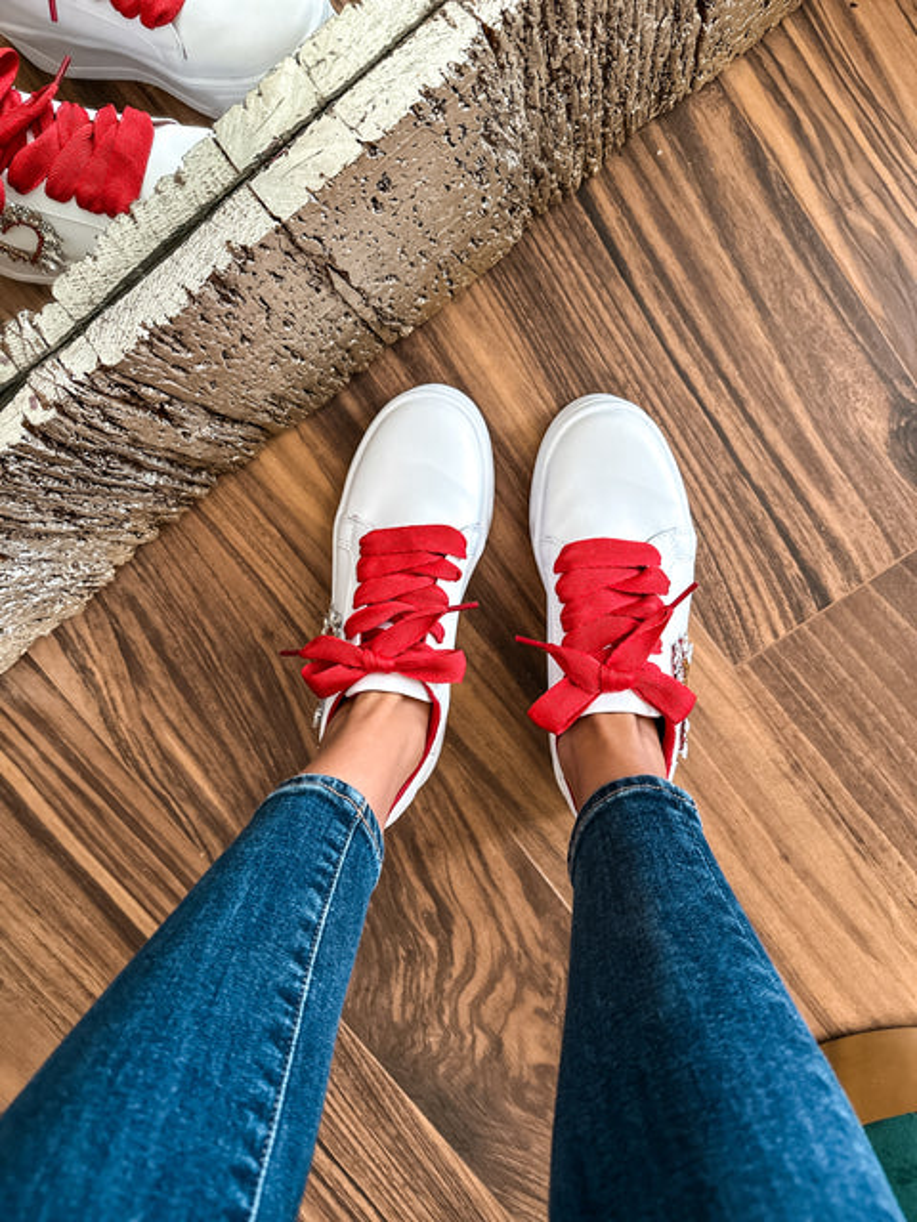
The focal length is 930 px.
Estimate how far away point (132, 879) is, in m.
0.583
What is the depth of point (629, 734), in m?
0.505
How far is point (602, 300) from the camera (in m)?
0.545
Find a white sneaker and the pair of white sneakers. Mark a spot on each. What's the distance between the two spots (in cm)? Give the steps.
White sneaker: pixel (405, 562), depth ≈ 54.8 cm
Pair of white sneakers: pixel (575, 554), depth ≈ 54.0 cm
Gap in the image plane ≈ 9.9 cm
Depth gap = 54.8 - 54.0 = 0.8 cm
Straight-line distance = √(gap in the image plane² + depth gap²) = √(9.9² + 0.8²) = 9.9 cm
